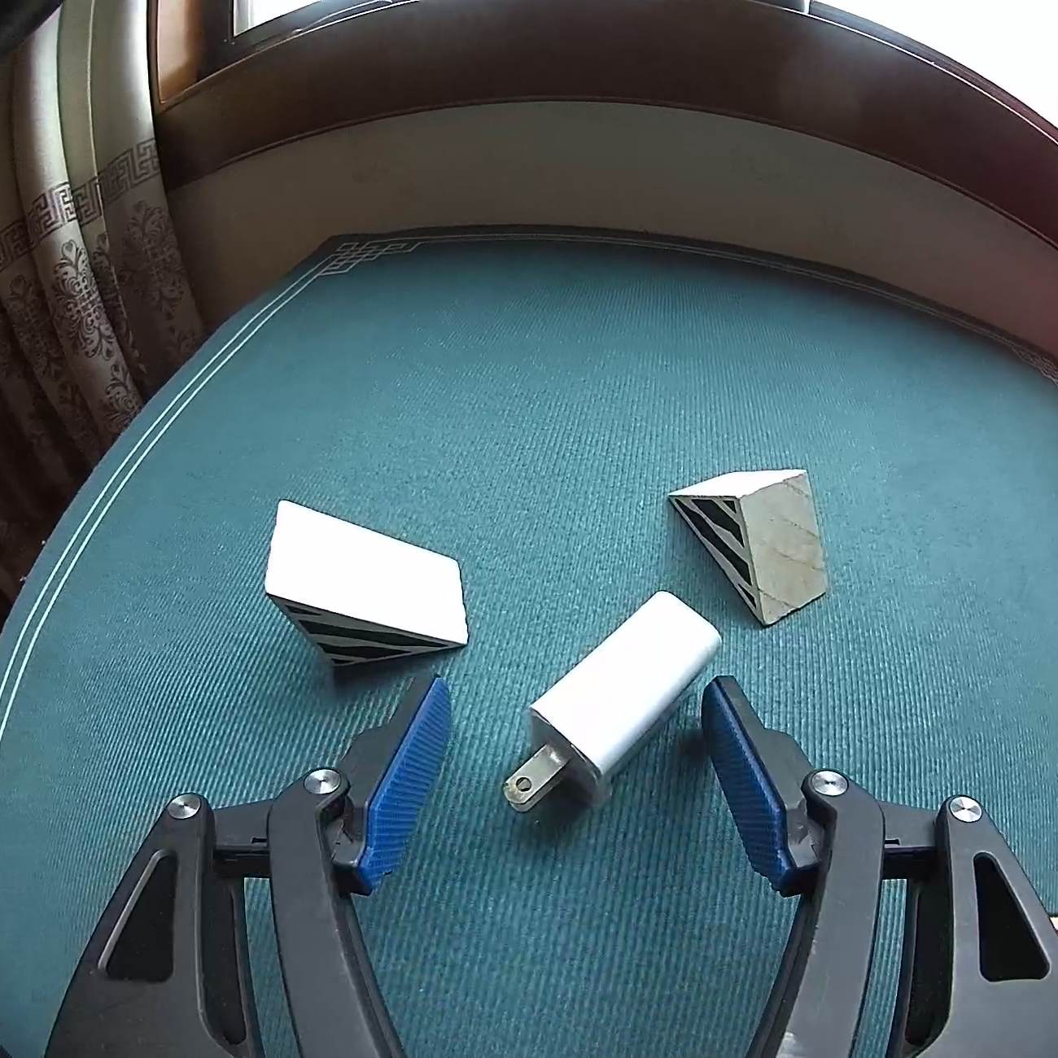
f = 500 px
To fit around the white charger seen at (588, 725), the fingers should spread 0.02 meters.
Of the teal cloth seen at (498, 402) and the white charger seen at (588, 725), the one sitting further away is the teal cloth.
